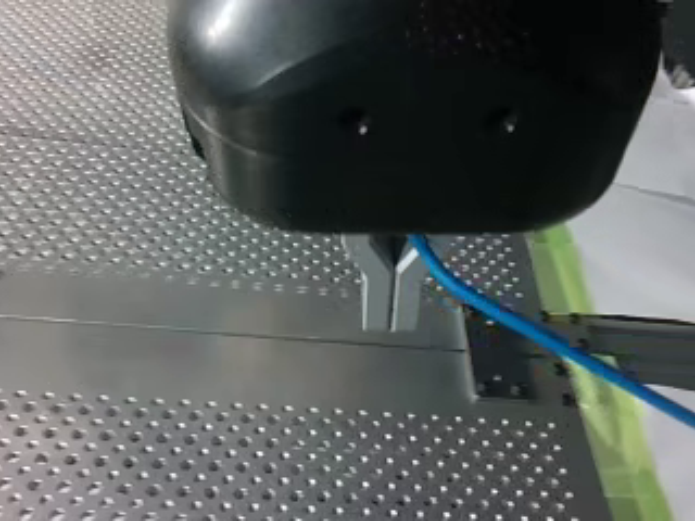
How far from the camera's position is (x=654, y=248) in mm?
724

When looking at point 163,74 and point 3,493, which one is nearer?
point 3,493

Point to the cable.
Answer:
(570, 352)

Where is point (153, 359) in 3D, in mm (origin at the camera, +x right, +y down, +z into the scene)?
(-157, 80, 529)

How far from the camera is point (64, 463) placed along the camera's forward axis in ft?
1.511

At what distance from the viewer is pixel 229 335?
557 mm

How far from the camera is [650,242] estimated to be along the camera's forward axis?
730mm

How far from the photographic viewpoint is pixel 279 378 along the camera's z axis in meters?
0.536

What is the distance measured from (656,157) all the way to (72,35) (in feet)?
2.439

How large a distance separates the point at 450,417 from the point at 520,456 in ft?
0.203

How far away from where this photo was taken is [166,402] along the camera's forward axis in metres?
0.506

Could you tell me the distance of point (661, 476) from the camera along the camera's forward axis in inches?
20.94

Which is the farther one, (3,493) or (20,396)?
(20,396)

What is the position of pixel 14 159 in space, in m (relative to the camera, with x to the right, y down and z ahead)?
(-0.329, -0.100, 0.655)

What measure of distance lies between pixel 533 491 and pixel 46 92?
0.640 m

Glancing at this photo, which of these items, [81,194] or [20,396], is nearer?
[20,396]

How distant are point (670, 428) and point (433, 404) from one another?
0.206 meters

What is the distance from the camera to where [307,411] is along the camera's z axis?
52.1 centimetres
